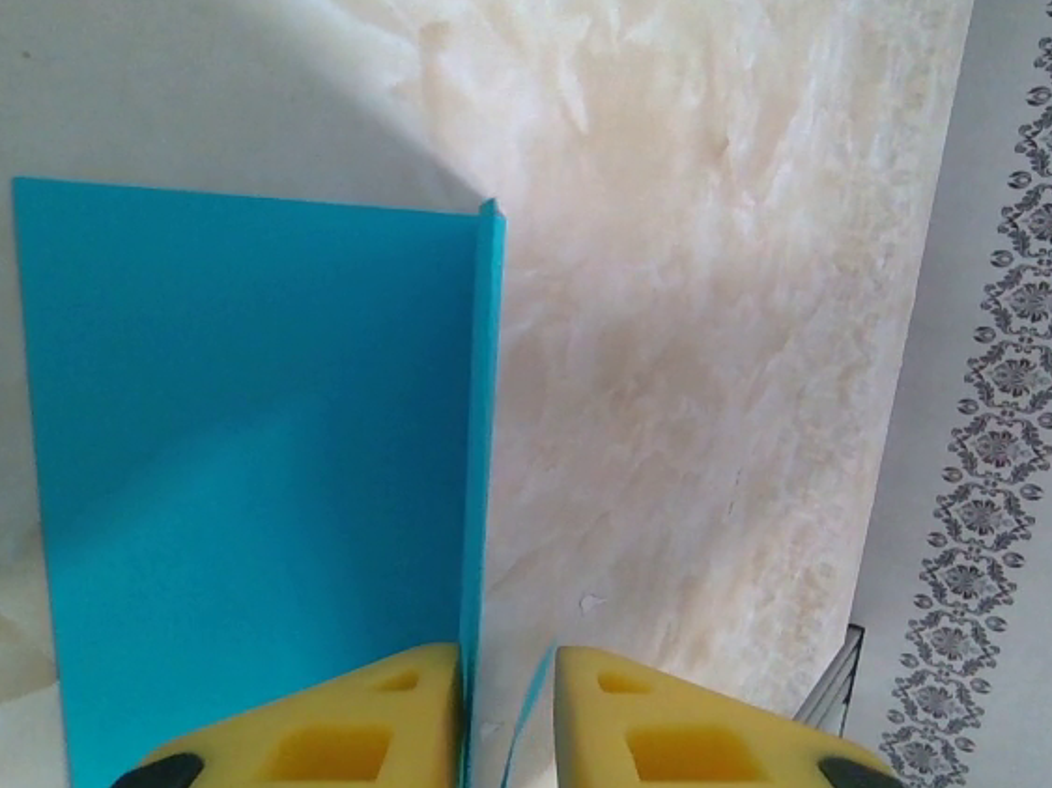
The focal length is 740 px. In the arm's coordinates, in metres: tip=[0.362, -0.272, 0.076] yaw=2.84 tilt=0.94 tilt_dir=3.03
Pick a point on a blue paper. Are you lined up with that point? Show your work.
Blue paper: at (264, 370)
Where the gripper would land if lowered straight down: (239, 550)
Error right in the picture ≈ 0.008 m
Error up in the picture ≈ 0.031 m
Picture right, in the arm's axes = (cos(yaw), sin(yaw)) = (cos(2.84), sin(2.84)) = (-0.955, 0.297)
Picture up, in the arm's axes = (-sin(yaw), cos(yaw)) = (-0.297, -0.955)
Move = error right × picture right + error up × picture up = 0.008 × (-0.955, 0.297) + 0.031 × (-0.297, -0.955) = (-0.017, -0.027) m
Target = tip + move = (0.362, -0.272) + (-0.017, -0.027) = (0.345, -0.299) m
Distance to move = √((-0.017)² + (-0.027)²) = 0.032 m
Lined up (within 0.02 m)? 0.032 ≥ 0.02, so no
